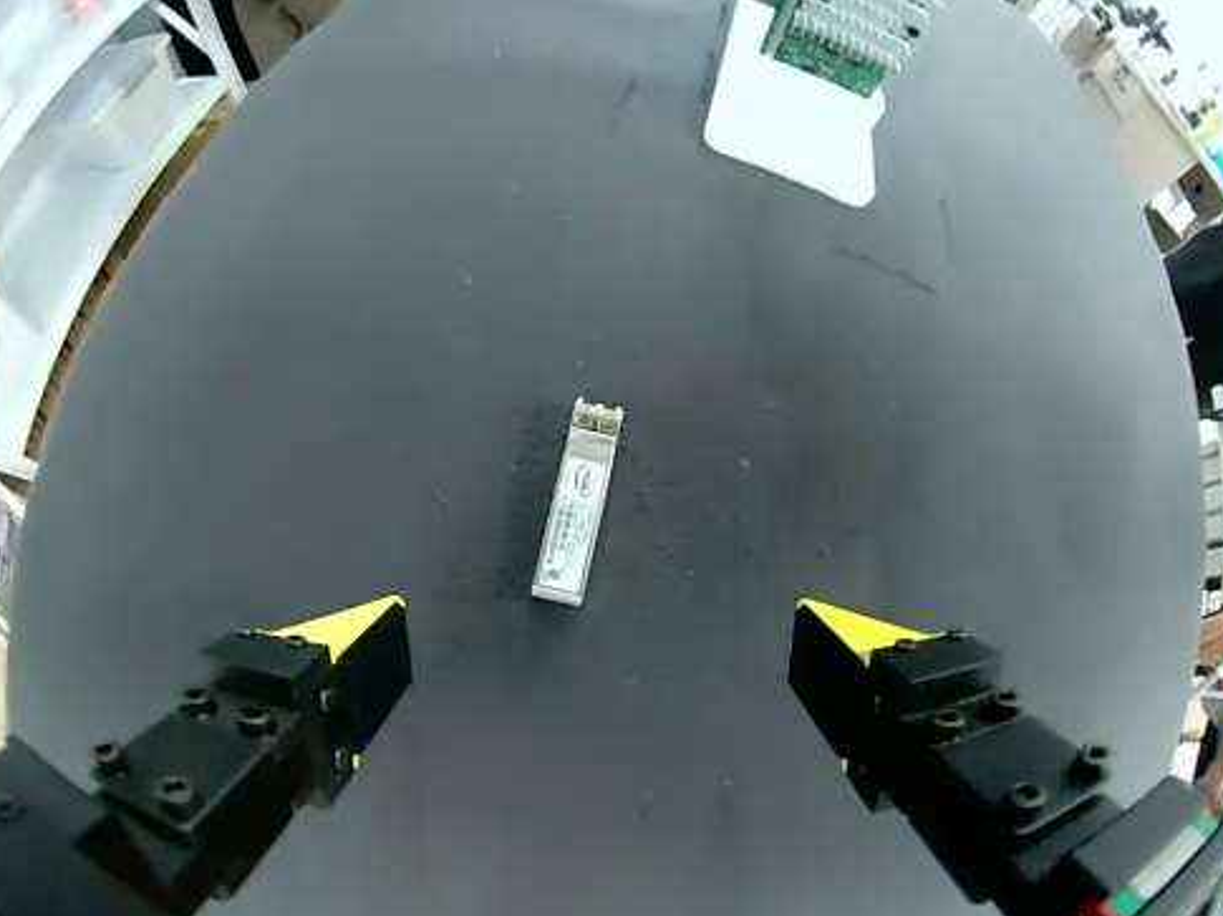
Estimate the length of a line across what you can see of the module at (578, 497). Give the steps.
Actual size: about 5.6 cm
Endpoints: (555, 600), (600, 404)
Size in pixels = sqrt((600 - 555)^2 + (600 - 404)^2) = 201 px
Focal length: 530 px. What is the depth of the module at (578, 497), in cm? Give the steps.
Depth = focal length * actual size / size in pixels = 530 * 5.6 / 201 = 14.8 cm
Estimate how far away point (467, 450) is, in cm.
15.1
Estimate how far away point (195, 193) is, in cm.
16.6
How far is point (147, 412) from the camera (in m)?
0.138
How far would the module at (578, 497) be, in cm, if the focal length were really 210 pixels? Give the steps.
Depth = focal length * actual size / size in pixels = 210 * 5.6 / 201 = 5.9 cm
